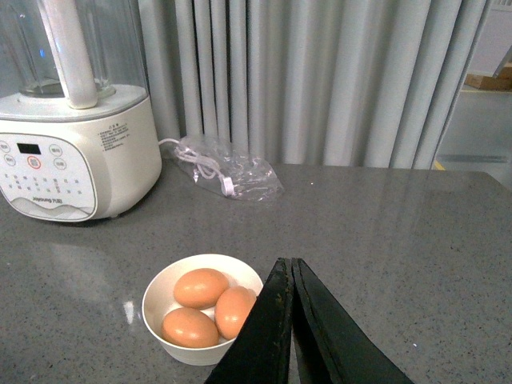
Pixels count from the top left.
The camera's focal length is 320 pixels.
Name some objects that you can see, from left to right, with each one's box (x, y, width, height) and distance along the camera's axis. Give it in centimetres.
white blender: [0, 0, 162, 222]; 40.5 cm
gray curtain: [139, 0, 350, 169]; 61.0 cm
white bowl: [142, 254, 121, 112]; 33.1 cm
clear plastic bag: [161, 135, 123, 67]; 61.8 cm
brown egg: [162, 308, 57, 40]; 28.9 cm
brown egg: [174, 268, 55, 42]; 33.4 cm
brown egg: [215, 286, 41, 54]; 30.7 cm

